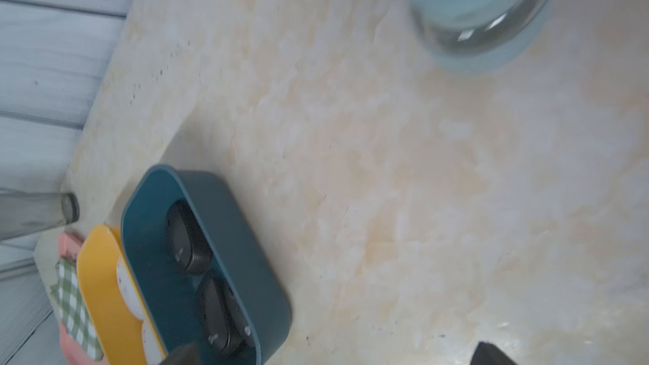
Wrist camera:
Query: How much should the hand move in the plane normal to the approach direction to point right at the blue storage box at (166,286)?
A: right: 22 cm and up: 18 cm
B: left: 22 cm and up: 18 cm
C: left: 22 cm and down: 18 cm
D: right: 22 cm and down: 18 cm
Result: C
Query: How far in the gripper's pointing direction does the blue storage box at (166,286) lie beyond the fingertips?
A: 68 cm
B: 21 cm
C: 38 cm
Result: B
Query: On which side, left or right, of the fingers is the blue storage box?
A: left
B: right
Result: A
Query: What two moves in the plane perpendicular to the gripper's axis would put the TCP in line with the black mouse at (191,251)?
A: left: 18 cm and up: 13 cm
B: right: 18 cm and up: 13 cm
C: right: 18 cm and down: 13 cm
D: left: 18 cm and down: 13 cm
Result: D
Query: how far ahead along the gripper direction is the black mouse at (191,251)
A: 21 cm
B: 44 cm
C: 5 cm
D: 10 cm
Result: A
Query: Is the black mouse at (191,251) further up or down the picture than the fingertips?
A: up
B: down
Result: A
